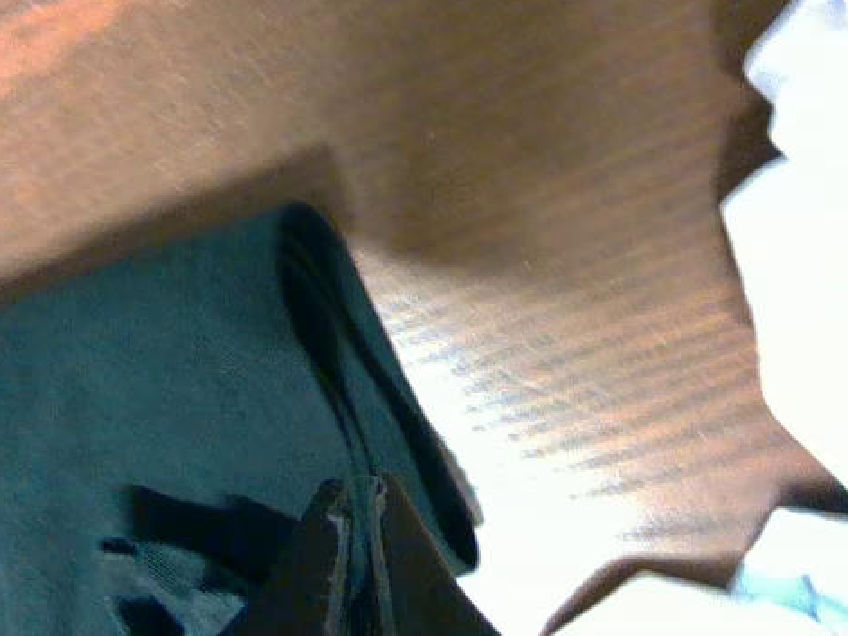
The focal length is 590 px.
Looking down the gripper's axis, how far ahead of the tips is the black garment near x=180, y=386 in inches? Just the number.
2.5
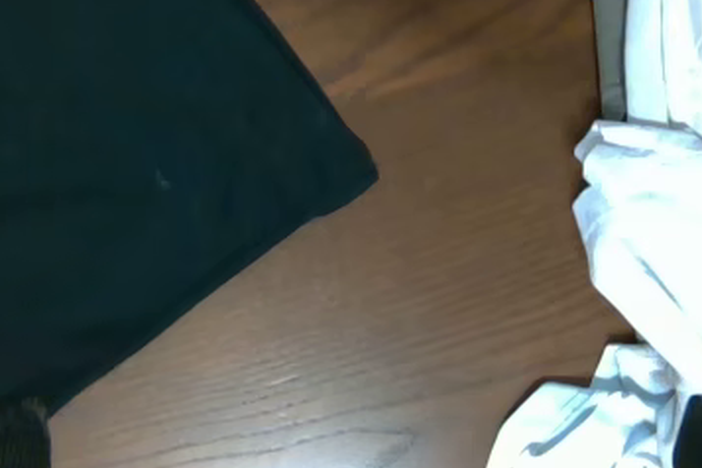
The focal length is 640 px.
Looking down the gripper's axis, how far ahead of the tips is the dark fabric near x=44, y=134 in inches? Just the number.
10.4
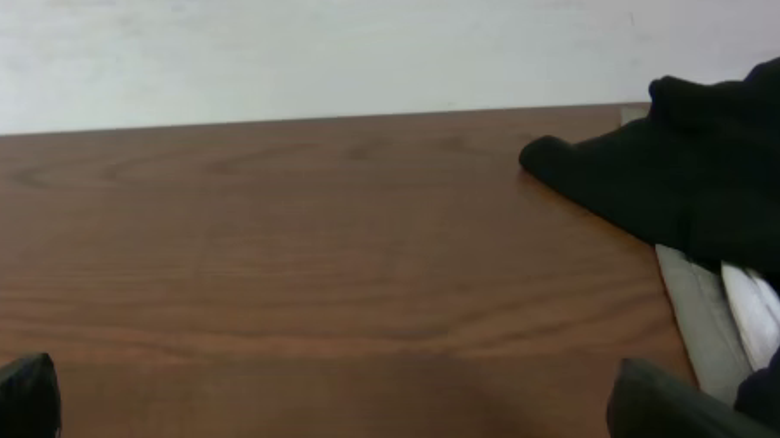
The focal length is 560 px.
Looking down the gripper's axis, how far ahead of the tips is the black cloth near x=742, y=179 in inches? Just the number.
11.4
